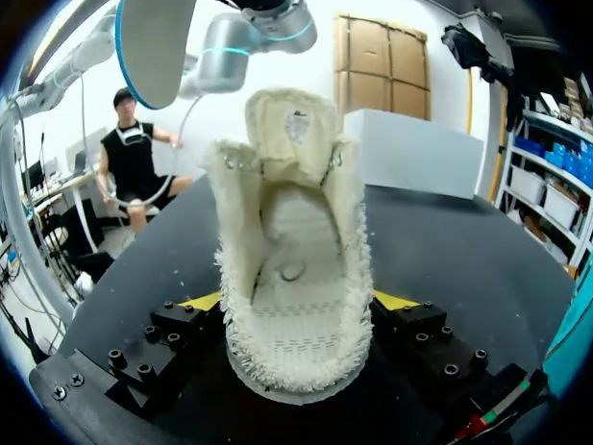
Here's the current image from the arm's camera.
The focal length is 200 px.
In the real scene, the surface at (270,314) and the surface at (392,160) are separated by 34 cm, point to point.
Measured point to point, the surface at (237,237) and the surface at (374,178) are 33 cm apart.
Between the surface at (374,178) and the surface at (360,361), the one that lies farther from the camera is the surface at (374,178).
